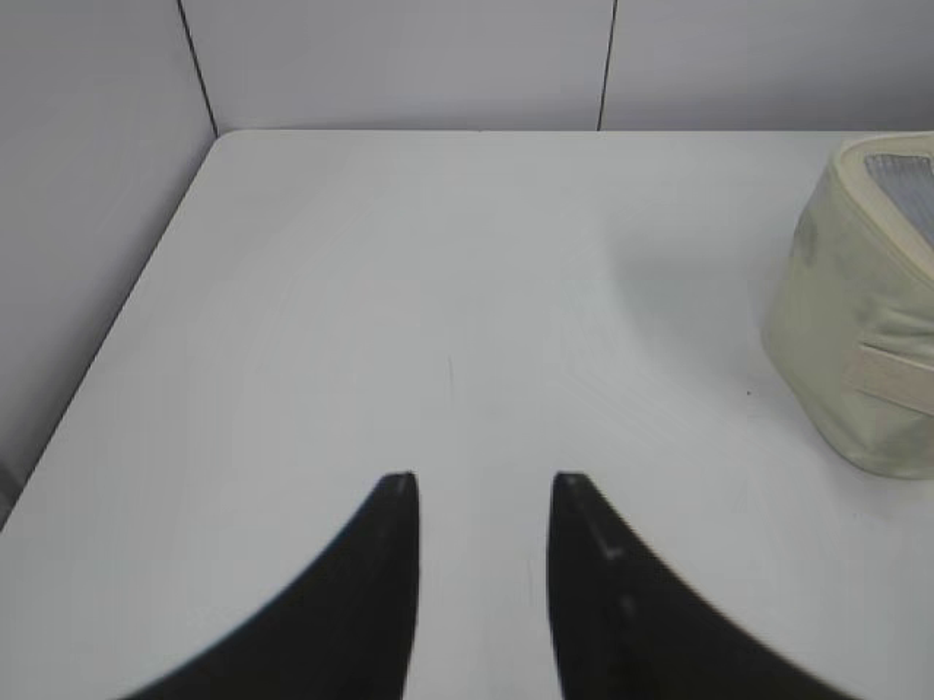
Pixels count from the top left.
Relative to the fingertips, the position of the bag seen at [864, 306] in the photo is higher.
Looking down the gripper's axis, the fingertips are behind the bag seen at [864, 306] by 9.9 inches.
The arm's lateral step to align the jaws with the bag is 7.8 inches right.
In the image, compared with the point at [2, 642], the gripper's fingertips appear higher.
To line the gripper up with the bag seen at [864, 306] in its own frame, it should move 7.8 inches right and 1.8 inches down.
